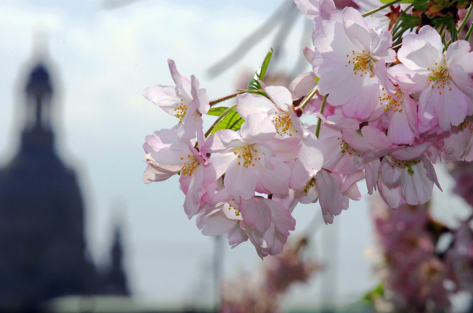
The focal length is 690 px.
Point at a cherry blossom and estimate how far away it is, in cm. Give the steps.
Location: (350, 62)
Edges: (346, 8), (355, 116)
Span in the image = sqrt((355 - 346)^2 + (116 - 8)^2) = 108 px
Actual span: about 4.0 cm
Depth = focal length * actual span / span in the image = 690 * 4.0 / 108 = 25.6 cm
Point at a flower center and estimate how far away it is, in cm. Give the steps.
Location: (440, 78)
Edges: (440, 94), (443, 55)
Span in the image = sqrt((443 - 440)^2 + (94 - 55)^2) = 39 px
Actual span: about 1.5 cm
Depth = focal length * actual span / span in the image = 690 * 1.5 / 39 = 26.5 cm
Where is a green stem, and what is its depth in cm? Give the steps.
Location: (232, 96)
Edges: (208, 103), (261, 90)
Span in the image = sqrt((261 - 208)^2 + (103 - 90)^2) = 55 px
Actual span: about 2.1 cm
Depth = focal length * actual span / span in the image = 690 * 2.1 / 55 = 26.3 cm
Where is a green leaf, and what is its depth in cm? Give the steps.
Location: (259, 73)
Edges: (251, 89), (272, 48)
Span in the image = sqrt((272 - 251)^2 + (89 - 48)^2) = 46 px
Actual span: about 1.9 cm
Depth = focal length * actual span / span in the image = 690 * 1.9 / 46 = 28.5 cm
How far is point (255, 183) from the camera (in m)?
0.25
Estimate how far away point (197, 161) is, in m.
0.25
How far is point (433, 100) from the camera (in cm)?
24.8
